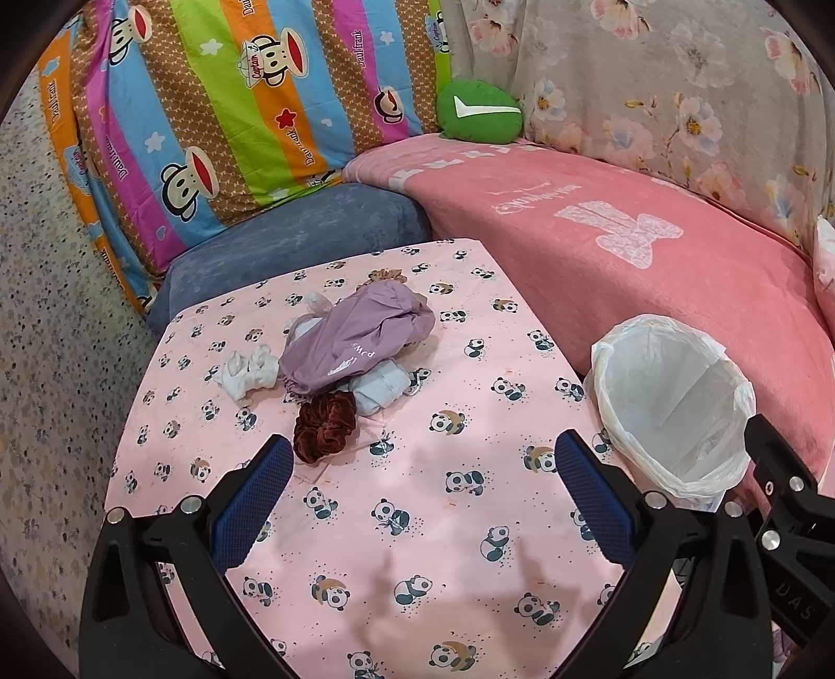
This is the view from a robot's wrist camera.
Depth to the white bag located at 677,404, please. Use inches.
15.0 in.

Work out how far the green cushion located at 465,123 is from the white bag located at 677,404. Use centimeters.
117.3 cm.

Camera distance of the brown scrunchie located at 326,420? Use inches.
11.8 in.

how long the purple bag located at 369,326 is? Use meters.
0.176 m.

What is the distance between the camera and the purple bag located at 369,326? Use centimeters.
33.7 cm.

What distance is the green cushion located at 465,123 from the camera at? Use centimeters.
103.4 cm.

